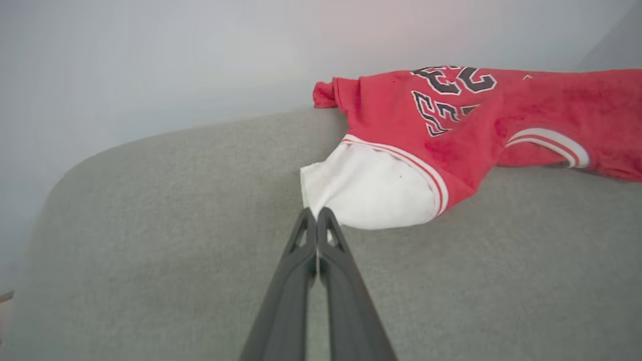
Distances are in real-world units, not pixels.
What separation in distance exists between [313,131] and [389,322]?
19.6cm

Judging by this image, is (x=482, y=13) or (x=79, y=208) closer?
(x=79, y=208)

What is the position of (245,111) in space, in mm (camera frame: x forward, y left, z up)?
(432, 132, 109)

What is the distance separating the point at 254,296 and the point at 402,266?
0.390 feet

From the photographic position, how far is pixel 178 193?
0.804 ft

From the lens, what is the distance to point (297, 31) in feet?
1.115

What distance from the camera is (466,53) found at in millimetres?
400

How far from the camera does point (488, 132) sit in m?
0.216

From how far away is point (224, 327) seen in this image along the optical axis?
0.591 ft

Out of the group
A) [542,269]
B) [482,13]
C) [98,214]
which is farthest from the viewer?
[482,13]

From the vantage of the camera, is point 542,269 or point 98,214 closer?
point 542,269

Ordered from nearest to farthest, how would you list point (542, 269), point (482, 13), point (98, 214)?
point (542, 269)
point (98, 214)
point (482, 13)

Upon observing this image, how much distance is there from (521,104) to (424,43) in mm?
198

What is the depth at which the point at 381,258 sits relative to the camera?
19.6cm

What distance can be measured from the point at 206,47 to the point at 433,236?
36.4 cm

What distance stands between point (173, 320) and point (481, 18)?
528mm

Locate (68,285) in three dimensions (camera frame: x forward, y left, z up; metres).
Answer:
(0.202, 0.221, -0.100)

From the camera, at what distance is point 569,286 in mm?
175

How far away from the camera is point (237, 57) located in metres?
0.354

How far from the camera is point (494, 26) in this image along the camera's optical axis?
1.206 feet

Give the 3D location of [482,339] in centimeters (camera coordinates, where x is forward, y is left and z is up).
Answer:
(16.4, -11.4, -11.7)

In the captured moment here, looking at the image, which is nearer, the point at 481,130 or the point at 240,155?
the point at 481,130

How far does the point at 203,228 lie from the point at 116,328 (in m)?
0.099
